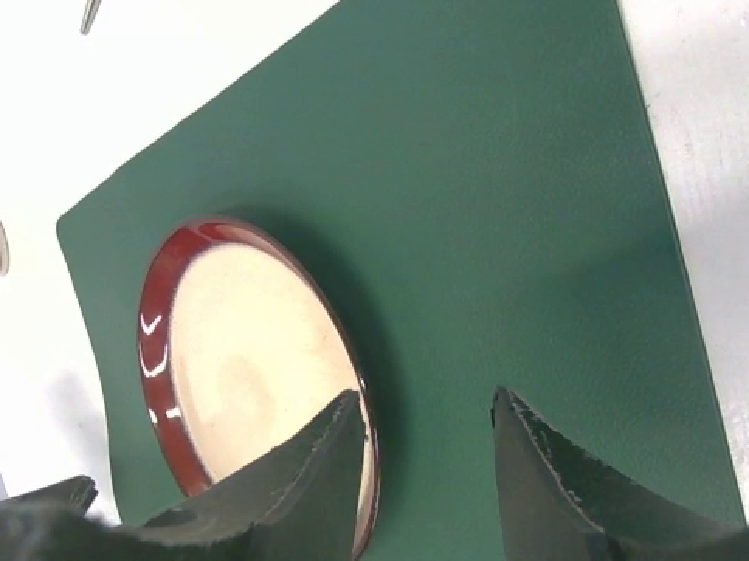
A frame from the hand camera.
Quick one: depth of the placemat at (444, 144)? Use inches. No need to be exact.
Answer:
9 in
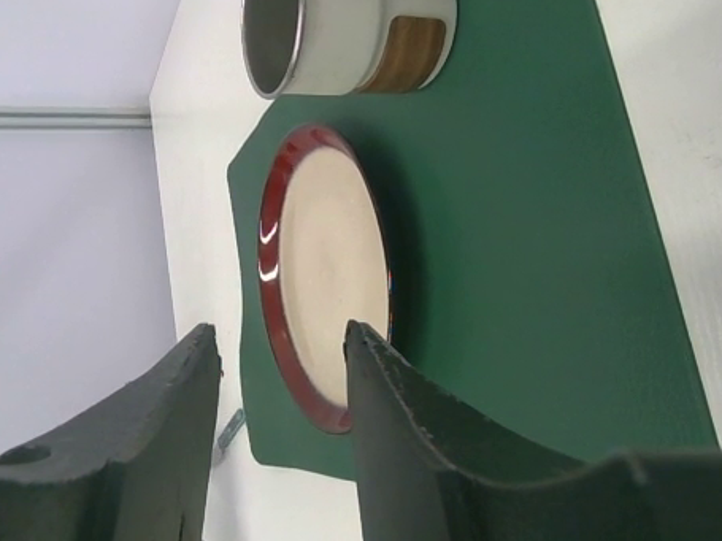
Quick one: depth of the cup? Use inches. No need to be exact.
Answer:
10 in
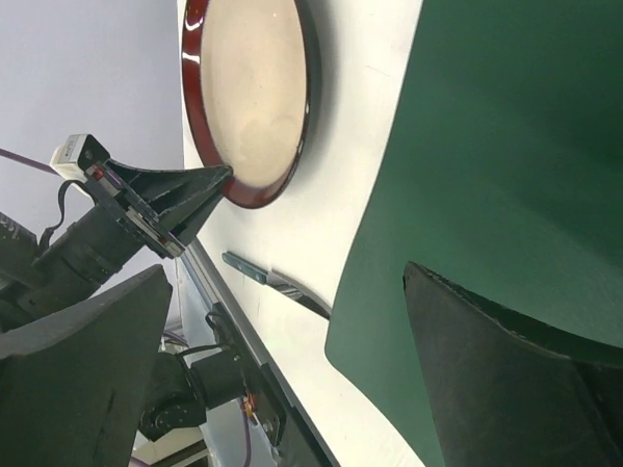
Quick one: depth of the plate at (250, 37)? Use inches. No need to be exact.
Answer:
13 in
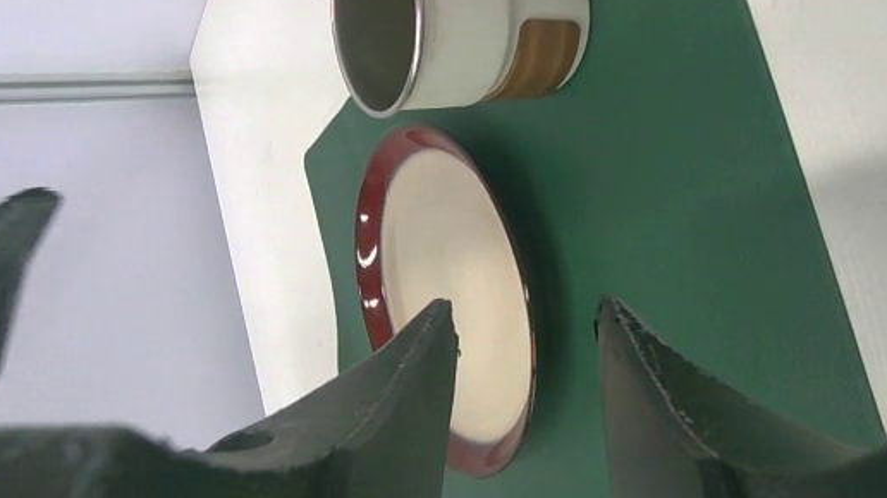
Quick one: depth of the cup? Use inches. No need to be exact.
Answer:
9 in
